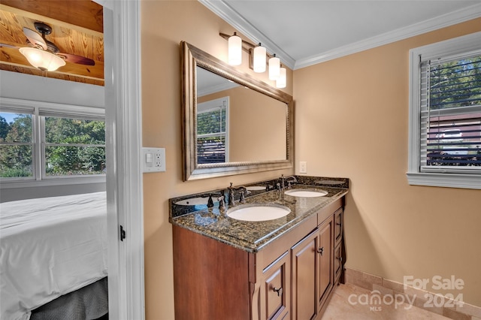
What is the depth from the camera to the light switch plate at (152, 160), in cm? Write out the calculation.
Opposite edges: (153, 147), (153, 172)
Real size across the view: about 12.5 cm
Apparent size = 172 - 147 = 25 px
Focal length: about 210 px
Distance = focal length * real size / apparent size = 210 * 12.5 / 25 = 105.0 cm
